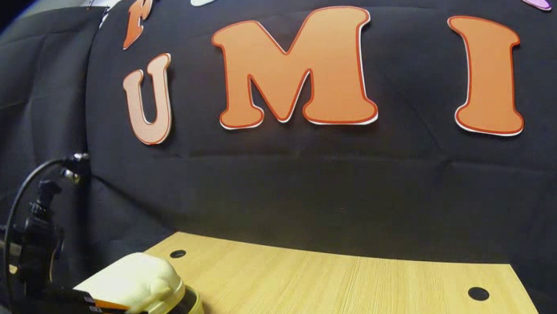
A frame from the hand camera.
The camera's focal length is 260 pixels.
**Which one is less deep in the scene, the spot at (97, 171) or the spot at (266, 151)?**
the spot at (266, 151)

**What's the distance to the spot at (202, 133) from the camera position?**
approximately 65.3cm

**Let me know how far beyond the spot at (423, 73) the spot at (264, 195) sits along the viewing direction.**
approximately 22.5cm

**Please report the distance between the lens and the spot at (243, 207).**
approximately 67.2cm

**Could you tell me how far apart the spot at (266, 151) and the spot at (423, 73) really are?**
approximately 38.4cm

**The spot at (348, 154) and the spot at (243, 207): distance?**
approximately 32.3cm

**If I'm looking through this camera, how far away is the spot at (348, 154)?**
approximately 51.5cm

